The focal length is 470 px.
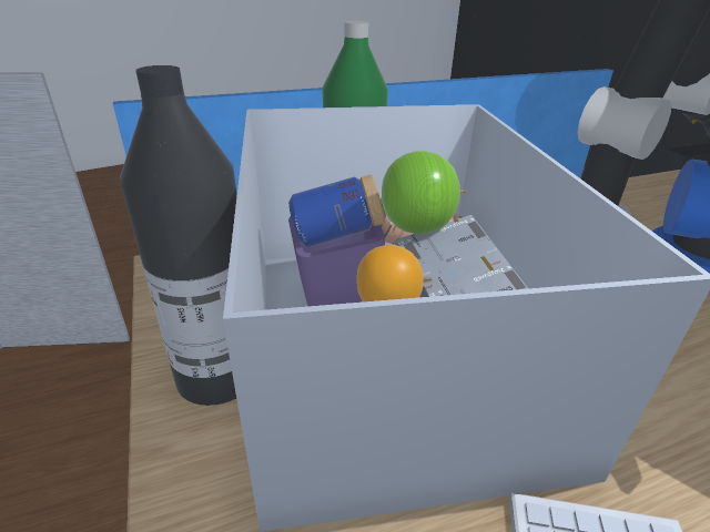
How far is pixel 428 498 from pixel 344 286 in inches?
9.79

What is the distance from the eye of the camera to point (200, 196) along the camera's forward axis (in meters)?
0.359

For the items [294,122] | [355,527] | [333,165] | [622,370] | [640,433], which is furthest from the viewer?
[333,165]

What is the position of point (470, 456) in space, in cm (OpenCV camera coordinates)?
(8.9, 14.6, 36.2)

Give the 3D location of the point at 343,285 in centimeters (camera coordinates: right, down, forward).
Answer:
(-1.4, 2.3, 55.5)

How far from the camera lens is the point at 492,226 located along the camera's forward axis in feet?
1.965

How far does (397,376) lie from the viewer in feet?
0.983

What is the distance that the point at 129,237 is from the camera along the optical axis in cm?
231.3

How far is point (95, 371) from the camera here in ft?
5.198

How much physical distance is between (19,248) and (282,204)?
4.059ft

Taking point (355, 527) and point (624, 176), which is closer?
point (355, 527)

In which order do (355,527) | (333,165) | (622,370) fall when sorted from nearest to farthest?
(622,370), (355,527), (333,165)

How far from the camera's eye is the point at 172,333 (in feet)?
1.407

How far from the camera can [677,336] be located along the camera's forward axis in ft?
1.053

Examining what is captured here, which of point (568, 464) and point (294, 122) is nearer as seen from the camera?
point (568, 464)

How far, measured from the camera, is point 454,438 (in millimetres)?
346

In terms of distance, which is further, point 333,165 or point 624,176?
point 624,176

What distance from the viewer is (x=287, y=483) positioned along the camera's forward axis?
1.133ft

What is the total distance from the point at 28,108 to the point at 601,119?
134.9cm

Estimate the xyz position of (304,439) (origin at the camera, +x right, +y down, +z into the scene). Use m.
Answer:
(-0.034, 0.117, 0.320)

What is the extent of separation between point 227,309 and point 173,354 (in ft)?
0.729

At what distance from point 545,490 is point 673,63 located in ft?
2.029

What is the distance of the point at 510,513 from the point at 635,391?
0.142 metres
